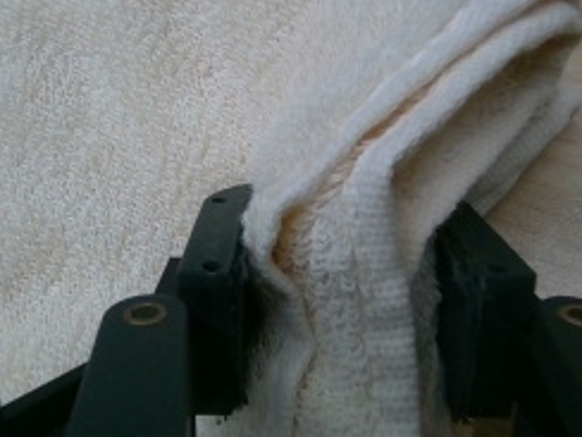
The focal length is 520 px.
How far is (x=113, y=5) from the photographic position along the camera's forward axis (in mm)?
101

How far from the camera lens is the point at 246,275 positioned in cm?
7.9

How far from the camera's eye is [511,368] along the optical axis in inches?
2.87

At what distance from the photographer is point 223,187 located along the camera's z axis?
9.4cm

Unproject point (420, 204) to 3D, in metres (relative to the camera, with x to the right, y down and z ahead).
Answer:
(0.019, -0.002, 0.078)

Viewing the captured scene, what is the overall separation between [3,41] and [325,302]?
0.087 m

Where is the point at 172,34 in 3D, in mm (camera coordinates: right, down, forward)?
(-23, -36, 98)

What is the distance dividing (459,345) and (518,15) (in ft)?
0.157

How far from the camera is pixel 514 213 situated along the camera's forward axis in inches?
4.10

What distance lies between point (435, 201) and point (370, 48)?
0.083 feet

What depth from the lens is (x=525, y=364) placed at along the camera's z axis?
0.069m

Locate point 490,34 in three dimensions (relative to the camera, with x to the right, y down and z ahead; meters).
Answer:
(0.028, -0.026, 0.072)

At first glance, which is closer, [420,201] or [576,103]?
[420,201]

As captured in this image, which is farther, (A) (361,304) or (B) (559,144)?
(B) (559,144)

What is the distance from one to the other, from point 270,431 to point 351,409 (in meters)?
0.014

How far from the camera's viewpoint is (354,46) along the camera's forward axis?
8.1cm

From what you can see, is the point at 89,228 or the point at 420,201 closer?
the point at 420,201

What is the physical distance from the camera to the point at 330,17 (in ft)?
0.279

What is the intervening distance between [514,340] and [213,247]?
0.044 metres

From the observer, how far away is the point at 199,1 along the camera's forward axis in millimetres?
96

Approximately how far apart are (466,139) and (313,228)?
0.090ft
